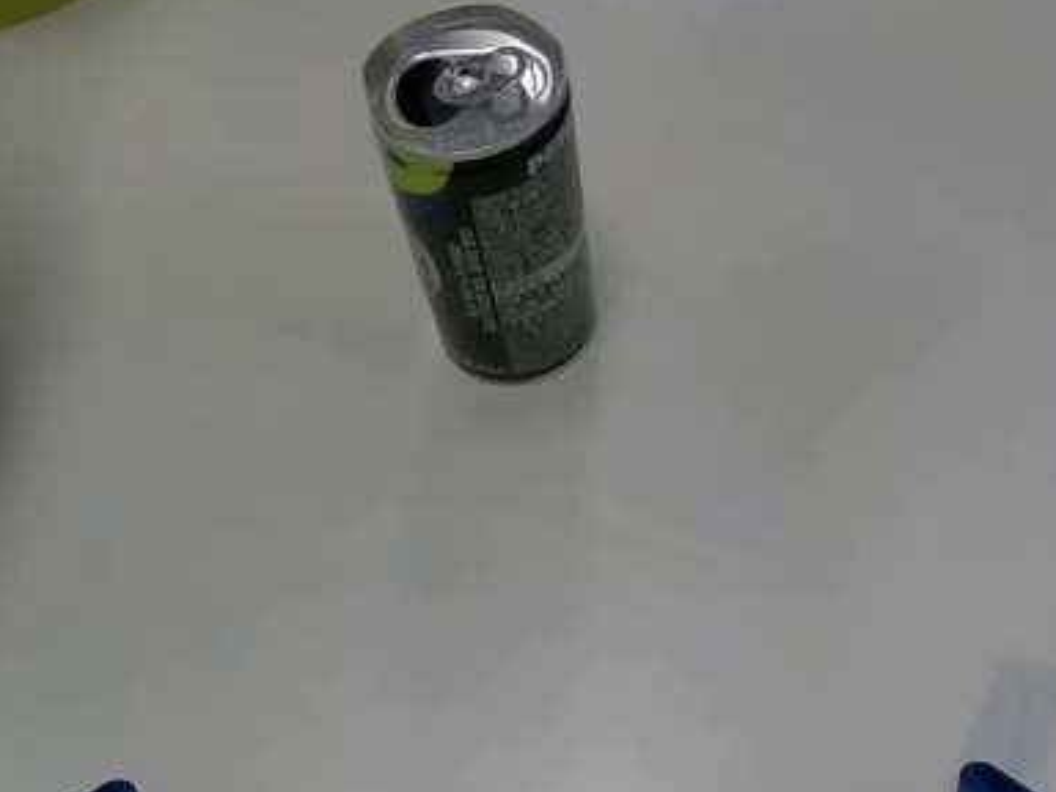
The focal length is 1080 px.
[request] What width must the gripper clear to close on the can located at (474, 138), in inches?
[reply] 1.9 in.
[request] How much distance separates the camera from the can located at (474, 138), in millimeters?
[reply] 262 mm.
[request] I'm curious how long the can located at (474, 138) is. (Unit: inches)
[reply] 4.3 in.
